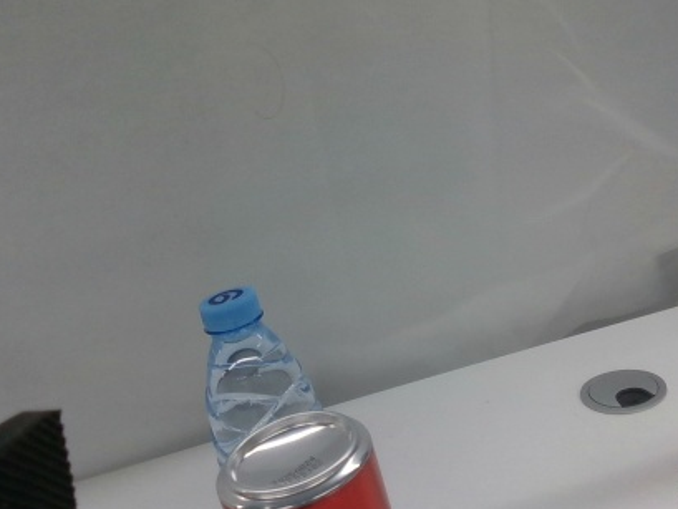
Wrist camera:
Operator: depth of point <516, 405>
A) 284 millimetres
B) 995 millimetres
C) 151 millimetres
D) 531 millimetres
Robot: D
Operator: What's the distance between point <133, 5> and point <453, 261>?
A) 307 millimetres
B) 559 millimetres
Robot: A
Operator: Can you tell how far point <133, 5> is from the camera?
A) 1142 millimetres
B) 111 millimetres
C) 524 millimetres
D) 241 millimetres
Robot: C
